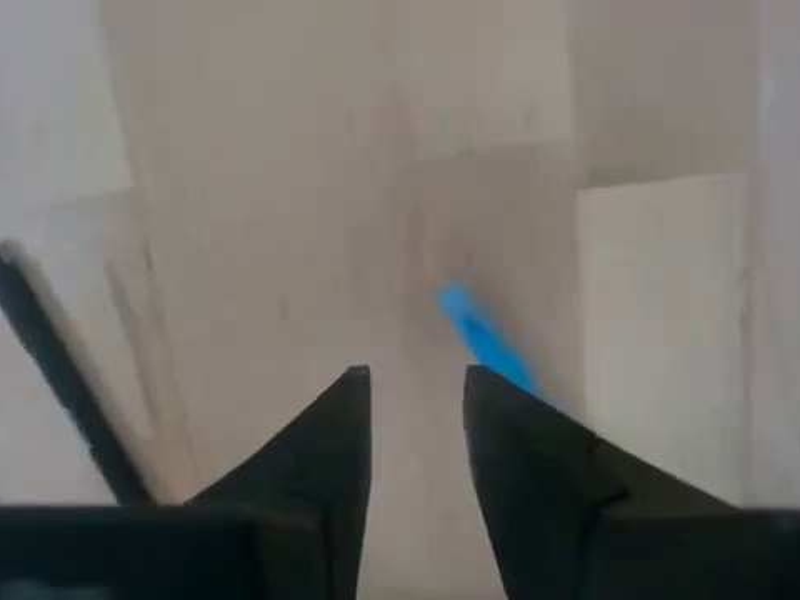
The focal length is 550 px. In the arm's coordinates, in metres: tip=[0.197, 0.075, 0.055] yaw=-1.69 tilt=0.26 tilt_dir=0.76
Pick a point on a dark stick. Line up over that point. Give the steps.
Dark stick: at (12, 292)
Spot straight below the gripper: (445, 318)
Gap right in the image ≈ -0.155 m
Gap up in the image ≈ 0.005 m
Image right, in the arm's axes = (cos(yaw), sin(yaw)) = (cos(-1.69), sin(-1.69)) = (-0.119, -0.993)
Image up, in the arm's axes = (-sin(yaw), cos(yaw)) = (0.993, -0.119)
Move = gap right · image right + gap up · image up = -0.155 · (-0.119, -0.993) + 0.005 · (0.993, -0.119) = (0.023, 0.153) m
Target = tip + move = (0.197, 0.075) + (0.023, 0.153) = (0.220, 0.228) m
Distance to move = √(0.023² + 0.153²) = 0.155 m
Lined up before the move (within 0.02 m)? 0.155 ≥ 0.02, so no
